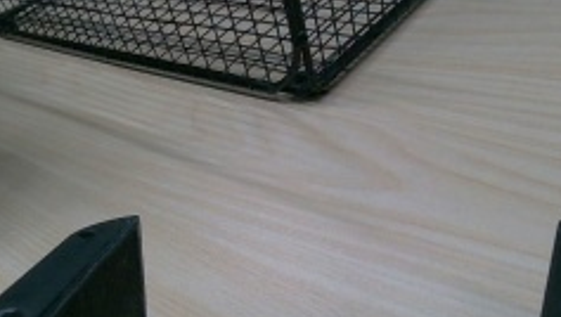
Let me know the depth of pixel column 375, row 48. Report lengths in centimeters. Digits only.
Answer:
26.6
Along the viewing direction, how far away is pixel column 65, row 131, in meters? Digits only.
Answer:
0.271
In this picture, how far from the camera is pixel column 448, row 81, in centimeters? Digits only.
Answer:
22.7
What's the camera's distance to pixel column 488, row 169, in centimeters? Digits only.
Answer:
17.9
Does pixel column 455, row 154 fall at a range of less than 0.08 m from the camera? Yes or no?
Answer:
No.
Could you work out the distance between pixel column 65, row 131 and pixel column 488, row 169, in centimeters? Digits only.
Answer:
20.7
